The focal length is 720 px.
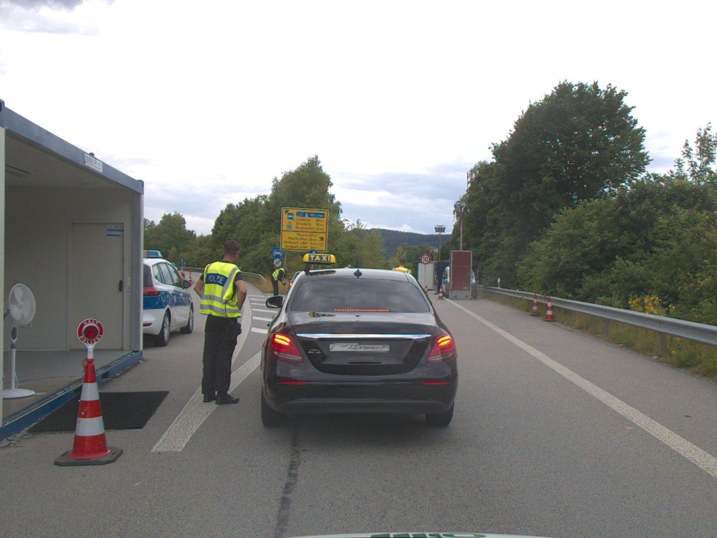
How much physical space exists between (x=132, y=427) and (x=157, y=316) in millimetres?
7938

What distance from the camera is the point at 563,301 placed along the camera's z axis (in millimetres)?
22832

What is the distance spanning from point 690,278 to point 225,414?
15.2 meters

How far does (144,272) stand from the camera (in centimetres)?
1196

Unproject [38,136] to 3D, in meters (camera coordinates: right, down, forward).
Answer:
(-3.03, -1.19, 6.98)

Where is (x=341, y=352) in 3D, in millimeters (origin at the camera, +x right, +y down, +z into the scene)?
(-137, 662, 6056)

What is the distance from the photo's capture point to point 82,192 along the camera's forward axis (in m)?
11.9

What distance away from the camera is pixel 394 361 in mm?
6063

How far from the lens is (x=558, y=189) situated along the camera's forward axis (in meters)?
42.5

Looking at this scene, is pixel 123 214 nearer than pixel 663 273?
Yes

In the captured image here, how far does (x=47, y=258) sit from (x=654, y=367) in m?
10.0

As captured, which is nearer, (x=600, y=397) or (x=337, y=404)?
(x=337, y=404)

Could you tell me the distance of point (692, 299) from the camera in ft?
58.0

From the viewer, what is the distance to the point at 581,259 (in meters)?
23.7

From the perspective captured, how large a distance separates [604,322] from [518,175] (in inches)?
987

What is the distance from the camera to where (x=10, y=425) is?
650cm

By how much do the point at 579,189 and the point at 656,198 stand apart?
18981mm

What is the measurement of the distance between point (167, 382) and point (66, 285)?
11.0ft

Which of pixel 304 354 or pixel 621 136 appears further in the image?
pixel 621 136

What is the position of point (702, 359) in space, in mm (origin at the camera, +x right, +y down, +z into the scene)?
(5619, 1403, 11579)

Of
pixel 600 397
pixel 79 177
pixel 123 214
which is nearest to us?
pixel 600 397

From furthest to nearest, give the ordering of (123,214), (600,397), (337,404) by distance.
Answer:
1. (123,214)
2. (600,397)
3. (337,404)

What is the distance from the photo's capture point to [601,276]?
76.1 ft
